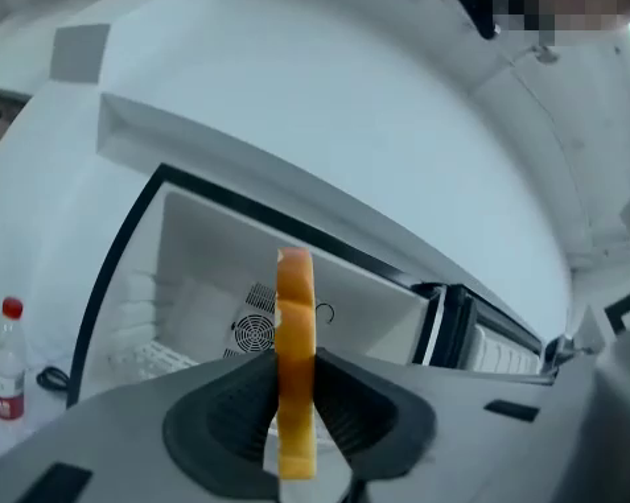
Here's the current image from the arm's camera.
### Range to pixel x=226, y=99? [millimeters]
449 mm

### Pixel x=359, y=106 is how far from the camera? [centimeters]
61.4 cm

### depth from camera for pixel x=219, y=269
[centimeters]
37.4 cm

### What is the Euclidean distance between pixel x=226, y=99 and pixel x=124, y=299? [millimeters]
562 mm

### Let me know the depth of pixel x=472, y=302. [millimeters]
209 mm

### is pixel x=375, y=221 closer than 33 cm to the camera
no

